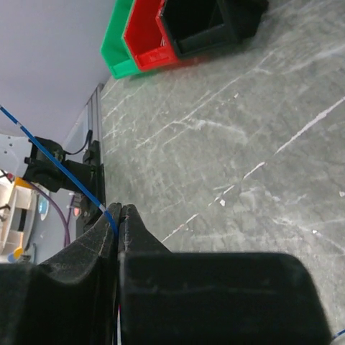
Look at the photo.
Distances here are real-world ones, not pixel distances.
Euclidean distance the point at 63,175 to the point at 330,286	48.1 centimeters
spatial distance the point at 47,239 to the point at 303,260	72.6 centimeters
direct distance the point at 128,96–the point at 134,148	15.2 centimeters
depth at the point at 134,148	55.6 centimeters
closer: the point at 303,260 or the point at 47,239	the point at 303,260
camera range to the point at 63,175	58.6 centimeters
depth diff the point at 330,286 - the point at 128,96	-40.8 centimeters
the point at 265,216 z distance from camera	30.1 centimeters
